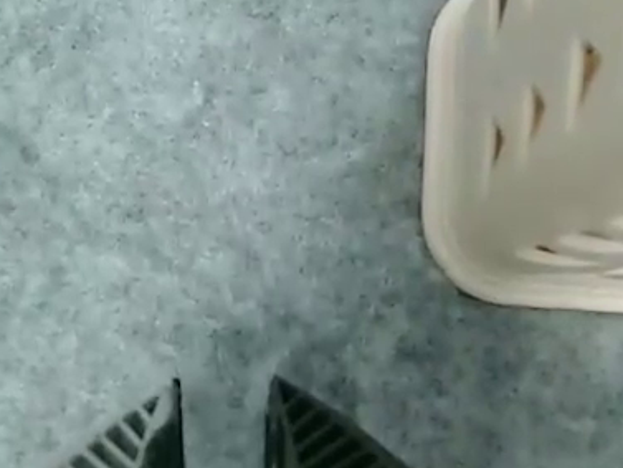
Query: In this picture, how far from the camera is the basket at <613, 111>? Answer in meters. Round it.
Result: The depth is 0.09 m.
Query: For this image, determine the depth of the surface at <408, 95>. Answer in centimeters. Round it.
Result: 15 cm or so.
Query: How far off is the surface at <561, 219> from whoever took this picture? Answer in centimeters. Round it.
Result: Approximately 10 cm.
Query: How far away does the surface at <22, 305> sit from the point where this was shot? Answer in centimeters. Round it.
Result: 14 cm, roughly.
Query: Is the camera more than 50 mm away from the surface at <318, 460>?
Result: yep
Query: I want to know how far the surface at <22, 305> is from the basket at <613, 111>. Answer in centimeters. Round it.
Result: ~11 cm
